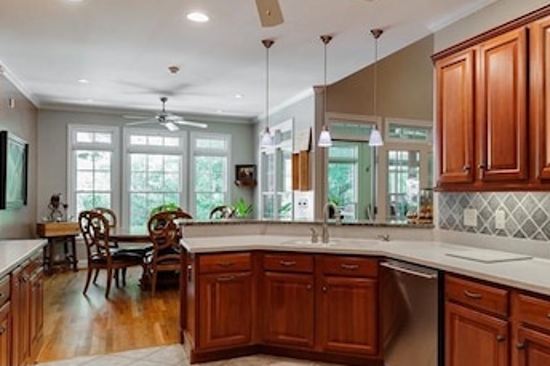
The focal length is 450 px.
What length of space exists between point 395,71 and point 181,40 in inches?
132

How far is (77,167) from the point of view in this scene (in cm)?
840

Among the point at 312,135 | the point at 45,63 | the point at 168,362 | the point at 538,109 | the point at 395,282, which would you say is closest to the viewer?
the point at 538,109

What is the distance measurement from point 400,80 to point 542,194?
4.34 m

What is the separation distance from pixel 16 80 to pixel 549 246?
651 centimetres

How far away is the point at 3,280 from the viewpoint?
243 cm

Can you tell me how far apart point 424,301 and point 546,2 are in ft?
6.71

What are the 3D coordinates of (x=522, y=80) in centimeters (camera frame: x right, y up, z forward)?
(140, 58, 238)

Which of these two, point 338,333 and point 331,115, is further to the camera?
point 331,115

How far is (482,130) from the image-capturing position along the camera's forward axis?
2.66 metres

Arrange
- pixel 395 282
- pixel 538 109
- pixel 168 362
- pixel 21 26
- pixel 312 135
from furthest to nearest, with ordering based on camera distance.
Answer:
pixel 312 135, pixel 21 26, pixel 168 362, pixel 395 282, pixel 538 109

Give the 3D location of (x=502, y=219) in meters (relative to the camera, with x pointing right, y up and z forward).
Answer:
(1.56, -0.25, 2.90)

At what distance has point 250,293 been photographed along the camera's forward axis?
3.51 meters

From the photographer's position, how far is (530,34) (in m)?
2.33

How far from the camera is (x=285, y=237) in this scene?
401 centimetres

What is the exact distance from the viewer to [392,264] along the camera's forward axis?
297 centimetres

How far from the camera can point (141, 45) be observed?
15.7 ft

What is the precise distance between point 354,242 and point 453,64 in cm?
156

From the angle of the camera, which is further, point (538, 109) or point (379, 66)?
point (379, 66)

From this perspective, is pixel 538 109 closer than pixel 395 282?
Yes

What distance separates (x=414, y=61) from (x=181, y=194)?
16.5ft

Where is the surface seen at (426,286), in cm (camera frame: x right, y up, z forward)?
(93, -63, 263)

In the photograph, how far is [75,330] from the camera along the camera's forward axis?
4.46 m
